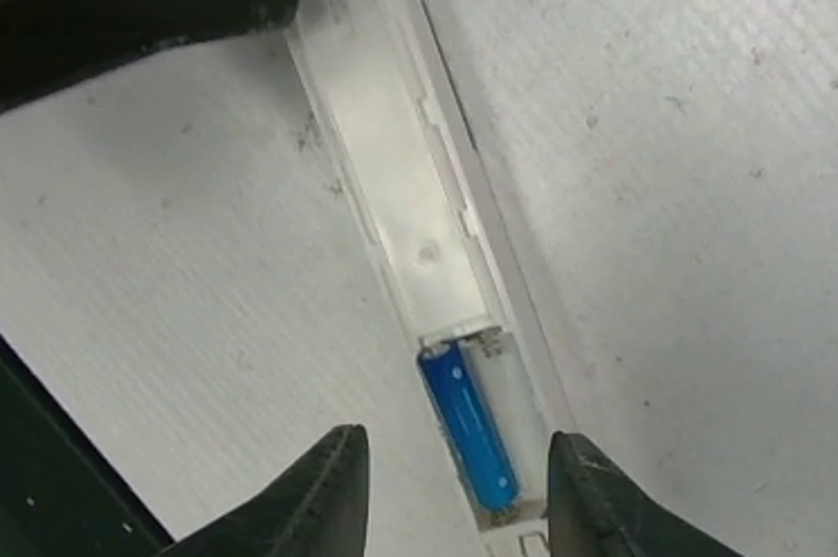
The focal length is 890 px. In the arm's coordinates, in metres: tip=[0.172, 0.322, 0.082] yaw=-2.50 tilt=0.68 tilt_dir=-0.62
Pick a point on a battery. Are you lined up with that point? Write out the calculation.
Battery: pixel (477, 432)
Where the gripper would land if it went straight down: (528, 350)
Gap right in the picture ≈ -0.010 m
Gap up in the picture ≈ -0.017 m
Picture right, in the arm's axes = (cos(yaw), sin(yaw)) = (cos(-2.50), sin(-2.50)) = (-0.801, -0.598)
Picture up, in the arm's axes = (-sin(yaw), cos(yaw)) = (0.598, -0.801)
Move = gap right × picture right + gap up × picture up = -0.010 × (-0.801, -0.598) + (-0.017) × (0.598, -0.801) = (-0.002, 0.020) m
Goal = tip + move = (0.172, 0.322) + (-0.002, 0.020) = (0.170, 0.342) m
Length of the move = √((-0.002)² + 0.020²) = 0.02010 m
Lined up (within 0.02 m)? 0.02010 ≥ 0.02, so no
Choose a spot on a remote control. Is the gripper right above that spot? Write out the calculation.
Remote control: pixel (407, 183)
Where the gripper would land if it went straight down: (528, 350)
Gap right in the picture ≈ -0.029 m
Gap up in the picture ≈ 0.040 m
Picture right, in the arm's axes = (cos(yaw), sin(yaw)) = (cos(-2.50), sin(-2.50)) = (-0.801, -0.598)
Picture up, in the arm's axes = (-sin(yaw), cos(yaw)) = (0.598, -0.801)
Move = gap right × picture right + gap up × picture up = -0.029 × (-0.801, -0.598) + 0.040 × (0.598, -0.801) = (0.047, -0.015) m
Goal = tip + move = (0.172, 0.322) + (0.047, -0.015) = (0.219, 0.307) m
Length of the move = √(0.047² + (-0.015)²) = 0.049 m
Lined up (within 0.02 m)? 0.049 ≥ 0.02, so no
